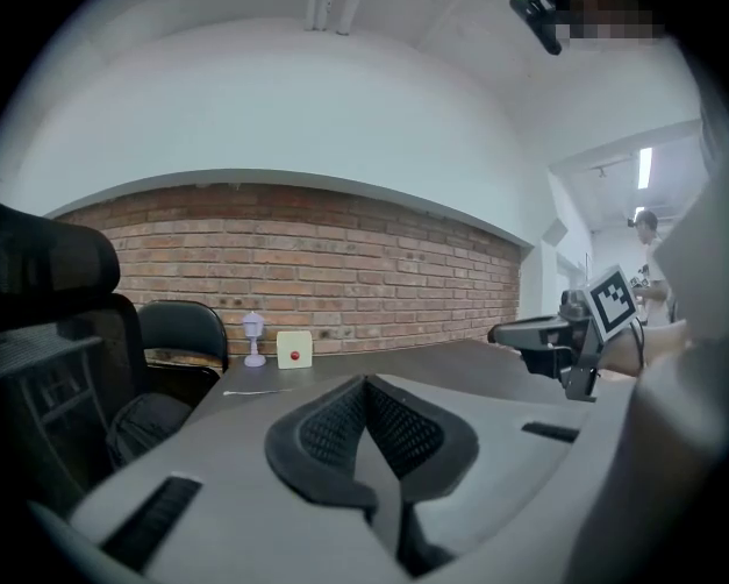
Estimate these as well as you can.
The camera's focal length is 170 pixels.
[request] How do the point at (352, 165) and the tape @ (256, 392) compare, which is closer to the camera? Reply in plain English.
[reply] The nearer to the camera, of the point at (352, 165) and the tape @ (256, 392), is the tape @ (256, 392).
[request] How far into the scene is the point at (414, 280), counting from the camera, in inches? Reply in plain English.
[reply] Looking through the camera, the point at (414, 280) is about 32.6 inches away.
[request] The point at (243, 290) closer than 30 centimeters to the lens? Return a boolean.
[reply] false
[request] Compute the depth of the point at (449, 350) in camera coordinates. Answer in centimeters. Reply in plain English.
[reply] From the viewpoint of this photo, the point at (449, 350) is 78.1 centimeters away.
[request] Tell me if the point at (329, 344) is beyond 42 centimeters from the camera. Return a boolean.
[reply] true
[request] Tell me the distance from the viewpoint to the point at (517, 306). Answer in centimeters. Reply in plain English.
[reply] The camera is separated from the point at (517, 306) by 119.1 centimeters.
